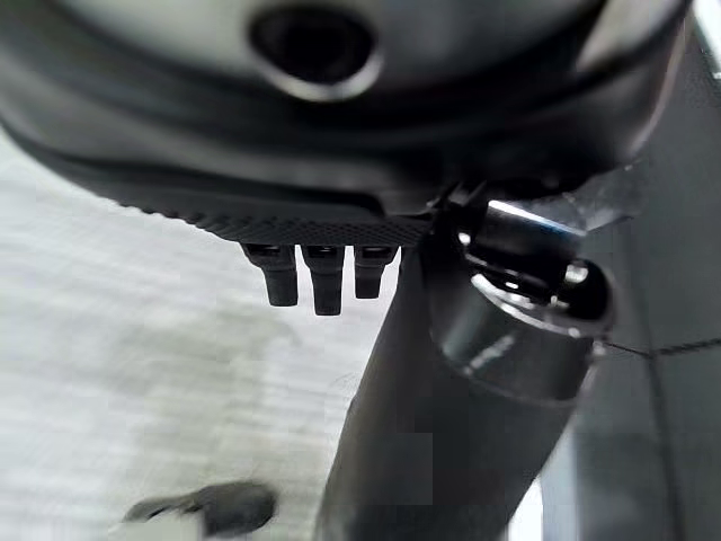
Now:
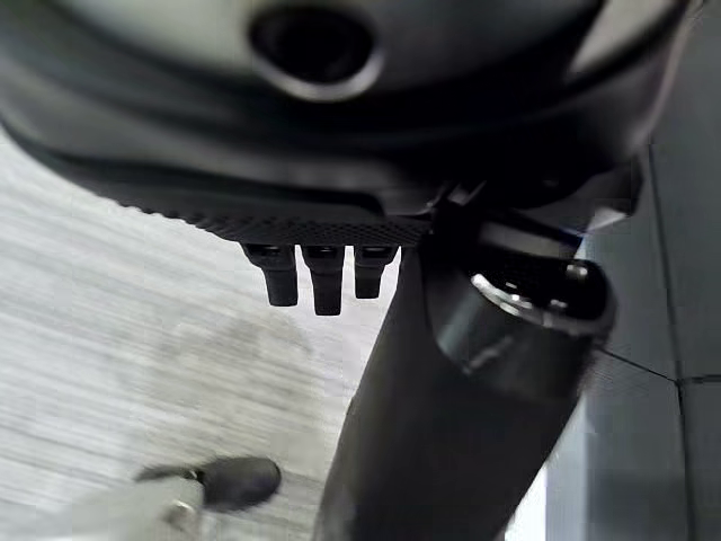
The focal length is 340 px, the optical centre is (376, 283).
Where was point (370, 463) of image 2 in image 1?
on the gripper
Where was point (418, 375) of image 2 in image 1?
on the gripper
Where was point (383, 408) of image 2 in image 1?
on the gripper
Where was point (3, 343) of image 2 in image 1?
out of view
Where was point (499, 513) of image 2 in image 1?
on the gripper
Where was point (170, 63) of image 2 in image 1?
on the gripper
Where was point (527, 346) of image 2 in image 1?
on the gripper
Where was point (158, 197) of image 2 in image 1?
on the gripper
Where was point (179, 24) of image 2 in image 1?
on the gripper
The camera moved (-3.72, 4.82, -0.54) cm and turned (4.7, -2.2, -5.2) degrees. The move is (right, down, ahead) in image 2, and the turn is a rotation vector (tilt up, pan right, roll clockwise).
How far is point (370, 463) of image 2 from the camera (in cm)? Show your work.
In image 1: it moves with the camera, so can't triangulate
Estimated depth ~ 10.3 cm
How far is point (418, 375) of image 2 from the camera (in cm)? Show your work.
In image 1: it moves with the camera, so can't triangulate
Estimated depth ~ 8.8 cm
